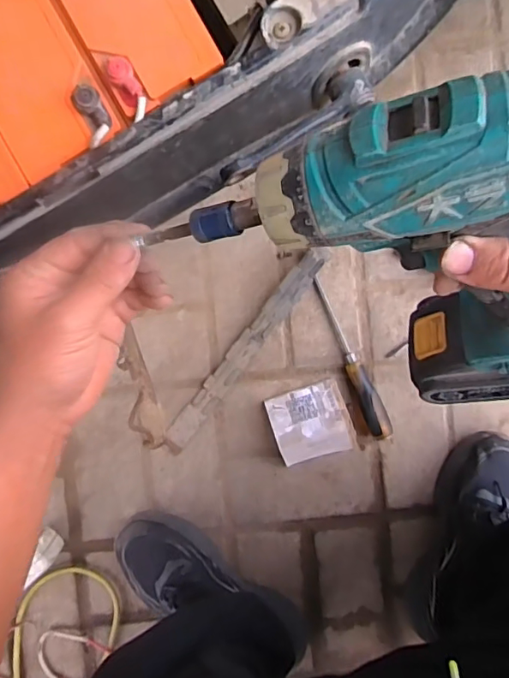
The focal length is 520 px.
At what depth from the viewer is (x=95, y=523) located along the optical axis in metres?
0.676

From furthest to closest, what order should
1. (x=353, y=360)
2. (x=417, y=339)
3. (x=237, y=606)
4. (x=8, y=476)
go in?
(x=353, y=360)
(x=237, y=606)
(x=417, y=339)
(x=8, y=476)

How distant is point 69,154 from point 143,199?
0.235 ft

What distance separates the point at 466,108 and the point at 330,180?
55 millimetres

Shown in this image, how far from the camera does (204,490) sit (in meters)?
0.671

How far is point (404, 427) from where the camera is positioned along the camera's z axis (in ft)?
2.200

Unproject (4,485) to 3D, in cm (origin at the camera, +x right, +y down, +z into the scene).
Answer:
(-13.6, 8.0, 28.2)

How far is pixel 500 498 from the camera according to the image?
2.005ft

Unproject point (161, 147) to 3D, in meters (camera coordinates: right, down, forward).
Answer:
(-0.063, -0.129, 0.349)

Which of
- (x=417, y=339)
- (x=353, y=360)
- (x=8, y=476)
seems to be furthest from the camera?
(x=353, y=360)

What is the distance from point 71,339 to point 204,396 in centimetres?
39.3

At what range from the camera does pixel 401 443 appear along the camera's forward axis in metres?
0.672

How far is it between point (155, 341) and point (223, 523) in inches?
9.95

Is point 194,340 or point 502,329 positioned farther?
point 194,340

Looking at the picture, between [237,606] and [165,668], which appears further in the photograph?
[237,606]

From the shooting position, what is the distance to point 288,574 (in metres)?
0.676

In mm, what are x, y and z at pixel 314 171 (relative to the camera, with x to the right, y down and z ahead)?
(25, -70, 216)

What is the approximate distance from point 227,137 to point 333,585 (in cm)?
57.0

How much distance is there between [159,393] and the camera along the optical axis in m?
0.667

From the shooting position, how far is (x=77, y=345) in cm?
28.1

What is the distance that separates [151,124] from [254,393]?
0.406 metres

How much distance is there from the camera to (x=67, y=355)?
0.916ft
